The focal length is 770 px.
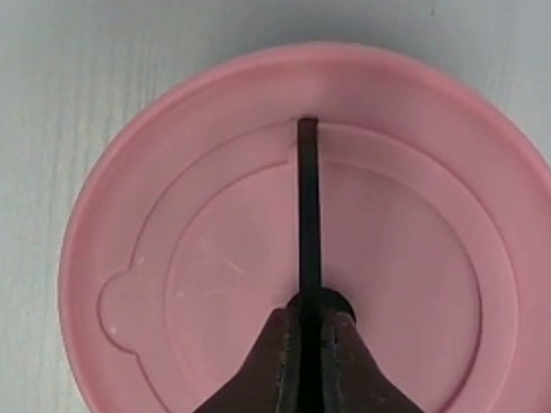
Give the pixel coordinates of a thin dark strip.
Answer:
(307,199)

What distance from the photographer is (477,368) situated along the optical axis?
6.75 inches

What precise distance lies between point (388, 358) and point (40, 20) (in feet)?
0.482

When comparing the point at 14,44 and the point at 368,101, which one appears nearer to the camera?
the point at 368,101

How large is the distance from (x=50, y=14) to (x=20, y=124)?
3.5 cm

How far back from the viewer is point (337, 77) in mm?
150

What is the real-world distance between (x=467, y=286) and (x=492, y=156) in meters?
0.032

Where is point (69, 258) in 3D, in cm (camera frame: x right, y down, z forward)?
(-4.5, 1.2, 17.0)

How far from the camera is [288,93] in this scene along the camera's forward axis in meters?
0.154

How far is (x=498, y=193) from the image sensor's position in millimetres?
157

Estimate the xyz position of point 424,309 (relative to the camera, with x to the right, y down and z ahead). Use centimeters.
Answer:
(3.4, 2.3, 17.1)

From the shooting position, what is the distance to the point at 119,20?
23.7 cm

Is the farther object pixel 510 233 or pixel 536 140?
pixel 536 140

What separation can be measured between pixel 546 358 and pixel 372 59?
0.253 ft

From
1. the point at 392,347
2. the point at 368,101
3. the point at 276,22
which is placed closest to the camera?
the point at 368,101

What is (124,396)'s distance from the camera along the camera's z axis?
0.181 metres

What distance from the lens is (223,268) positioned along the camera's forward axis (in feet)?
0.569

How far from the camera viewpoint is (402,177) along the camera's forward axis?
6.35 inches
